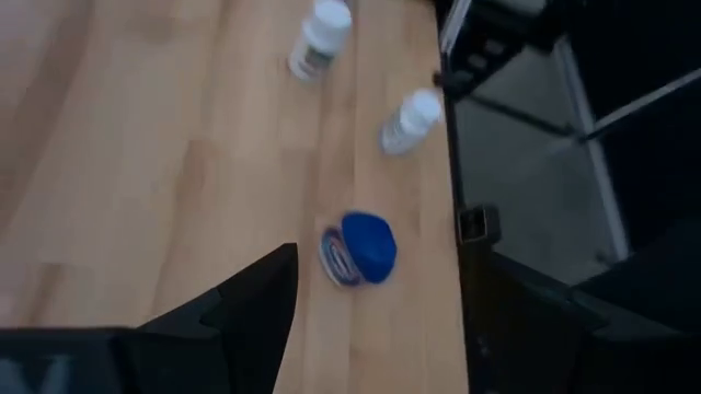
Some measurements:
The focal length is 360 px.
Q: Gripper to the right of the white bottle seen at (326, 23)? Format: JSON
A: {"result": true}
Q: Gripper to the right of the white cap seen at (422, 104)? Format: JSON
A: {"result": false}
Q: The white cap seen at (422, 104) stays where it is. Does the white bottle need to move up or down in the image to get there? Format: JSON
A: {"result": "down"}
